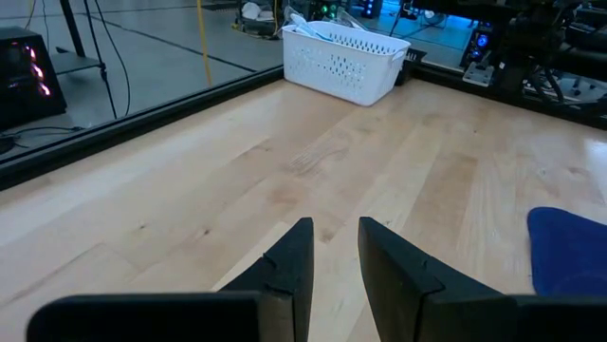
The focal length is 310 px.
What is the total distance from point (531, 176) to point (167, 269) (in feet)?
1.39

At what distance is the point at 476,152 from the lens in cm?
41.8

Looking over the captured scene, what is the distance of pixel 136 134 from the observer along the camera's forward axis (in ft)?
1.16

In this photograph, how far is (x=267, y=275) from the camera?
0.07m

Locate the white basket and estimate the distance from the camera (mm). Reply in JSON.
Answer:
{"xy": [343, 62], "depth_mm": 471}

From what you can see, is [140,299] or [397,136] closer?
[140,299]

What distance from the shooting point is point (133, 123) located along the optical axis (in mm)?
349

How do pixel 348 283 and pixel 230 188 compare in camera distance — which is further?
pixel 230 188

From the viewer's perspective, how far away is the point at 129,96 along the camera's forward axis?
2226 millimetres

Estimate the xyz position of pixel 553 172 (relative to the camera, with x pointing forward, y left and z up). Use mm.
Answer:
(398, -324, 2)

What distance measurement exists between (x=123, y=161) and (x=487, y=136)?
49.2 cm

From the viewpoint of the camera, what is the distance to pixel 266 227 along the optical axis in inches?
10.41

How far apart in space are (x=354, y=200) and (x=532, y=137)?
0.37 meters

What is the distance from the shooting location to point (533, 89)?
0.60m

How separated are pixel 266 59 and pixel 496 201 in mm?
3293

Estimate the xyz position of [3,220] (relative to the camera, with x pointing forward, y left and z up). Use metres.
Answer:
(0.237, 0.236, -0.036)

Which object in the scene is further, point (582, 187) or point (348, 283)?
point (582, 187)

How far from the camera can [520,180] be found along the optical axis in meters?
0.37
